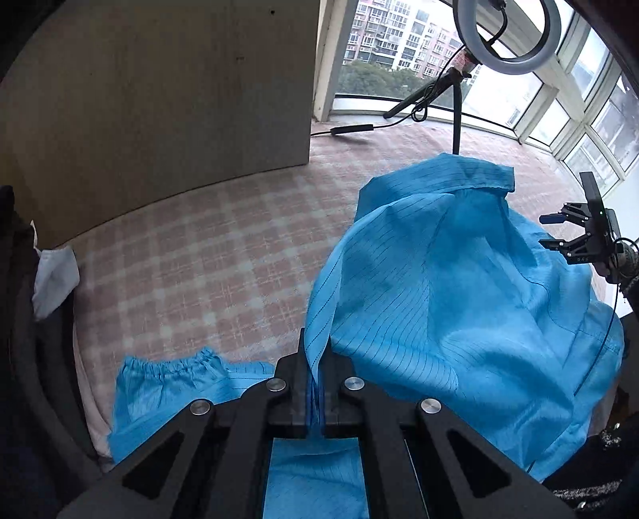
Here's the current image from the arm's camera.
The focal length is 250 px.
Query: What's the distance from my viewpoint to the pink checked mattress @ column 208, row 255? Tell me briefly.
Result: 8.6 inches or so.
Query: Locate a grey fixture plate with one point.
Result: This image doesn't seem to have a grey fixture plate in it.
